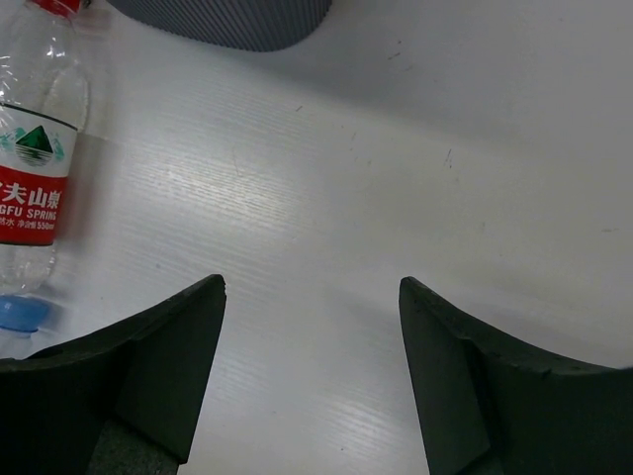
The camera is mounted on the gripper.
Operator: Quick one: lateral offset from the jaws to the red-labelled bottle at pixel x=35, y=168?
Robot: Looks like 19.1 cm to the left.
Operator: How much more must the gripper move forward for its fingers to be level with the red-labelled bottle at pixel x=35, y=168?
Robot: Around 11.8 cm to go.
